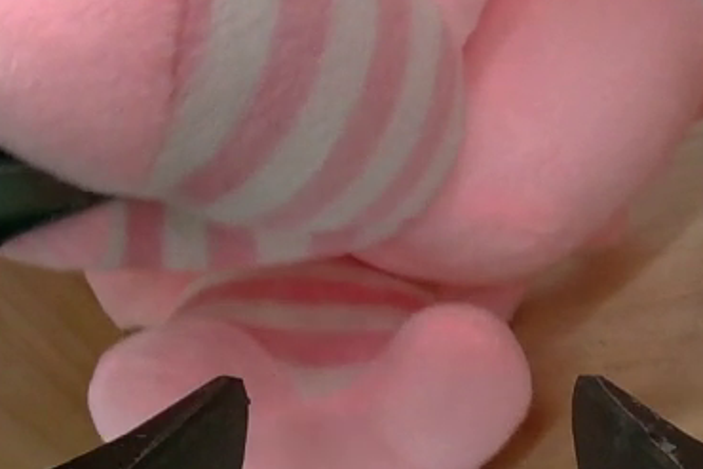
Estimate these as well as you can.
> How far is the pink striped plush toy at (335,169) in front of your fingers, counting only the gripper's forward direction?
1.3 centimeters
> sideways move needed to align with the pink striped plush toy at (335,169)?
1.1 centimeters to the left
